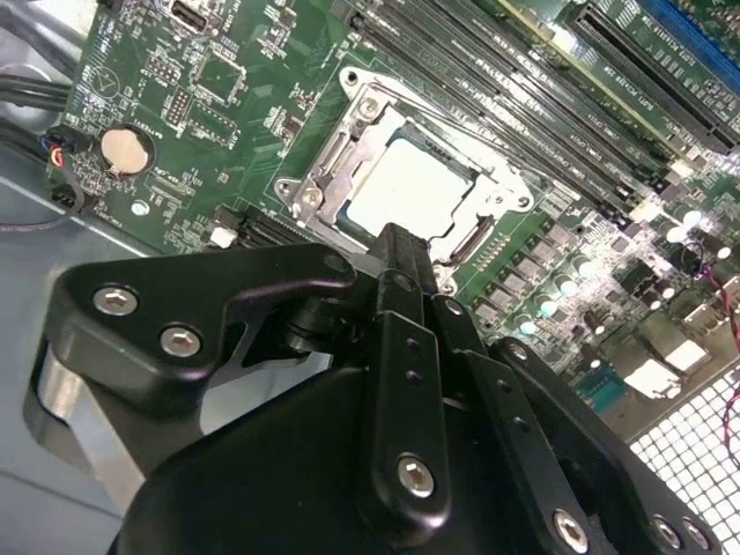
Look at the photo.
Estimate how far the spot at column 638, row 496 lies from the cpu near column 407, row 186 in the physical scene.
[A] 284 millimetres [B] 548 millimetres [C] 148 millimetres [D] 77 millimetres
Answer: [C] 148 millimetres
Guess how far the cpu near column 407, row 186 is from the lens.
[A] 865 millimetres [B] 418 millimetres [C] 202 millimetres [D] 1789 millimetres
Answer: [C] 202 millimetres
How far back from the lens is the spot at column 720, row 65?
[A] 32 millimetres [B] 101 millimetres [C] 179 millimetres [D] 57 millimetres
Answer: [C] 179 millimetres
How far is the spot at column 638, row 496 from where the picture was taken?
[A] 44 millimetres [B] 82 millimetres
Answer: [B] 82 millimetres
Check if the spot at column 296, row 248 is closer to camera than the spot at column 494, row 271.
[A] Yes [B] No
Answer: [A] Yes
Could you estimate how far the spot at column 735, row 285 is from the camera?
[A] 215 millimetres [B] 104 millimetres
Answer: [A] 215 millimetres
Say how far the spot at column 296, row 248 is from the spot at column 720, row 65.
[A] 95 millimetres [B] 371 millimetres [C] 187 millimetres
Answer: [C] 187 millimetres
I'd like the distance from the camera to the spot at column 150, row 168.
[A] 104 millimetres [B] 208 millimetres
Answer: [B] 208 millimetres
